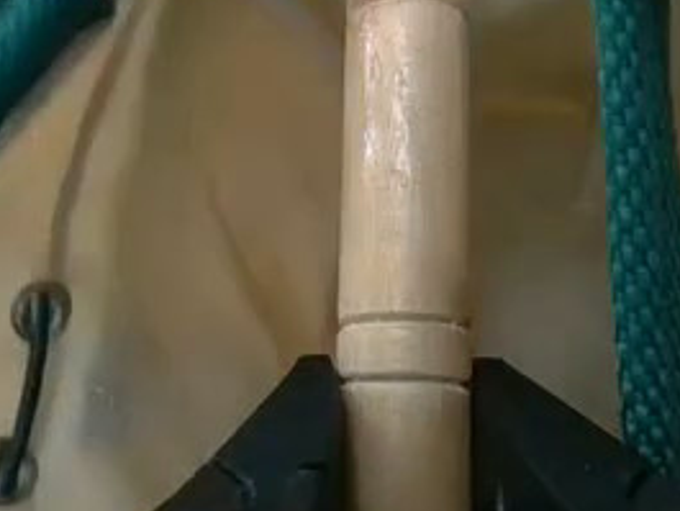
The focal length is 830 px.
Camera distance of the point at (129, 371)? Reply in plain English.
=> 5.0 in.
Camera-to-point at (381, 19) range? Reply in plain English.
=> Looks like 4.4 in.
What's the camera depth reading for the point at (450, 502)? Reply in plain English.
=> 3.9 in from the camera.
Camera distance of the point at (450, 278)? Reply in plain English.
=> The camera is 4.2 in from the point at (450, 278).
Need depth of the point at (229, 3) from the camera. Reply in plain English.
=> The point at (229, 3) sits about 5.3 in away.
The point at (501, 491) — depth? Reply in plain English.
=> 3.5 in or so.
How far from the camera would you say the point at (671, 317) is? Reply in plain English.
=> The depth is 3.6 in.
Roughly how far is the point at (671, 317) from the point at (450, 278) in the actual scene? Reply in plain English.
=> Somewhere around 1.1 in.
